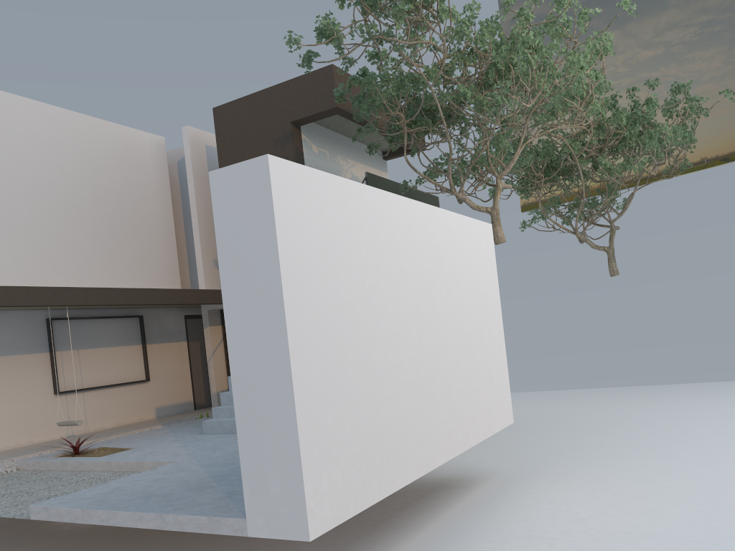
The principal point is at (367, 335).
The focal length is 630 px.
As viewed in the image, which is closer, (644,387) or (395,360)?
(395,360)

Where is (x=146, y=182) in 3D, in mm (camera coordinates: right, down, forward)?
(-4467, -3094, 12826)

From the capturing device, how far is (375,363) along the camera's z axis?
4.73 meters

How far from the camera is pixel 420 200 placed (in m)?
12.9

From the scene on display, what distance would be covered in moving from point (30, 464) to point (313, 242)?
5.81 metres

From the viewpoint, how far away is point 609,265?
586 inches

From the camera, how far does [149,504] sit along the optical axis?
4.80 m

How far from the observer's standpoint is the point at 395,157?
14173 mm

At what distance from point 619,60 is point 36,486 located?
64.1 ft

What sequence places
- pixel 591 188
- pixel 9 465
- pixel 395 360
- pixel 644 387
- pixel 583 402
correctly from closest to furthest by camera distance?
pixel 395 360 < pixel 9 465 < pixel 583 402 < pixel 644 387 < pixel 591 188

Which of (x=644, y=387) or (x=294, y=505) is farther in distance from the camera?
(x=644, y=387)

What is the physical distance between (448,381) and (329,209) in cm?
225

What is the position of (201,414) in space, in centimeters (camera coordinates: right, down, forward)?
(-302, 144, 1153)

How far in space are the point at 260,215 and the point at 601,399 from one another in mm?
11164

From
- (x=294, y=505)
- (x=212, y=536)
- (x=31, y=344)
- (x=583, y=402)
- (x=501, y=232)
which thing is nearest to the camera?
(x=294, y=505)

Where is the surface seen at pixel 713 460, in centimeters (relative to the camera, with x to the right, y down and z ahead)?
(396, 143, 725)

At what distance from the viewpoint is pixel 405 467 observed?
4997 millimetres

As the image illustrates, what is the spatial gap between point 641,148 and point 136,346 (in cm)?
1094

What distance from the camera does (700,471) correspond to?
6857mm

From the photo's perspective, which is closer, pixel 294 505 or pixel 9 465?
pixel 294 505

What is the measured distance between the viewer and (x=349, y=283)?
4526 mm

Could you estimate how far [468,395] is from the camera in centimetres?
630

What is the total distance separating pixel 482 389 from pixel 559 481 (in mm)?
1456
